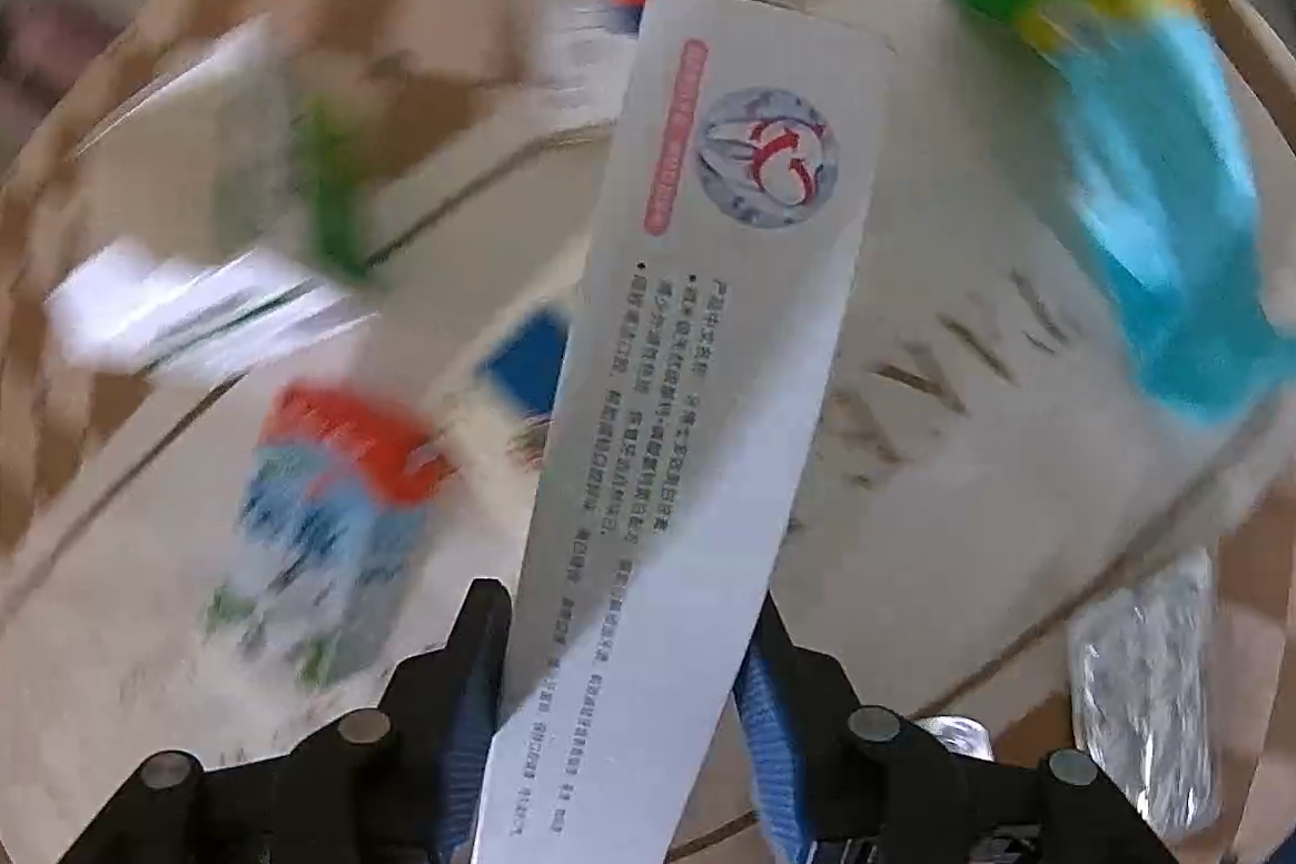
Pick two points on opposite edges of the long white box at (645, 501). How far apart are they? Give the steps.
True span ≈ 3.6 cm
Edge pixels: (540, 478), (783, 533)
Apparent span = √((783 - 540)² + (533 - 478)²) = 249 px
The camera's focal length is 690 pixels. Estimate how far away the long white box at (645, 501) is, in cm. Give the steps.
Depth = focal length × true span / apparent span = 690 × 3.6 / 249 = 10.0 cm
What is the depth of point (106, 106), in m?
0.290
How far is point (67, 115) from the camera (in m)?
0.298
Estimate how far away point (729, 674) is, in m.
0.100
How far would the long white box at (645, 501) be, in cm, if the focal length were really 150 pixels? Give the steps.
Depth = focal length × true span / apparent span = 150 × 3.6 / 249 = 2.2 cm
